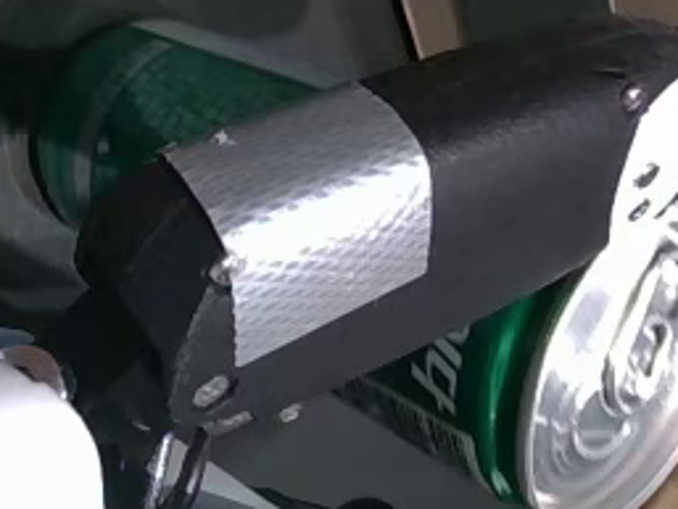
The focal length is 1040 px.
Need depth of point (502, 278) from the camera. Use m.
~0.118 m
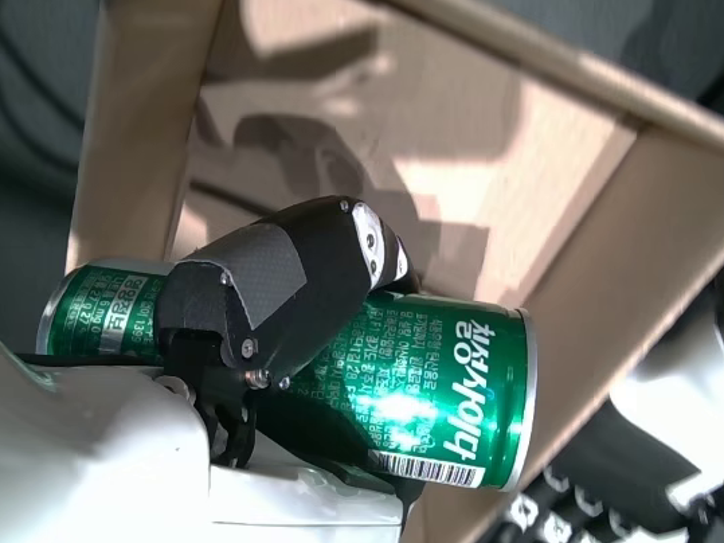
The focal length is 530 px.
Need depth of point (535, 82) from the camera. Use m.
~0.224 m
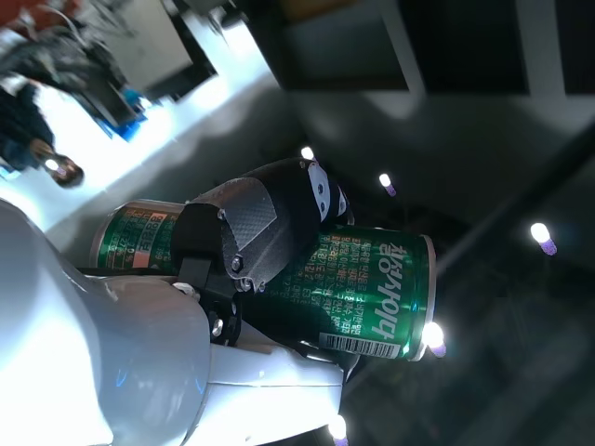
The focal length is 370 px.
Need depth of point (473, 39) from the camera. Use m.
~2.700 m
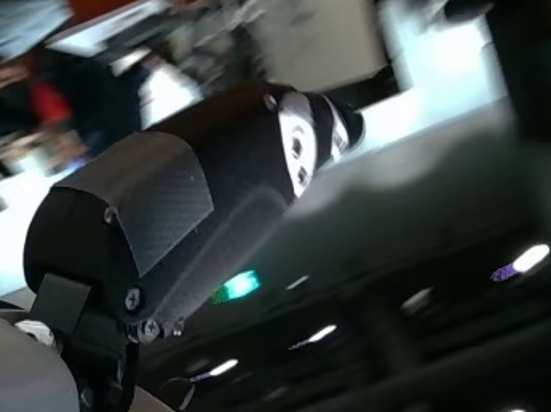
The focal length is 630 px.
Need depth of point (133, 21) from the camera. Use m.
~1.423 m
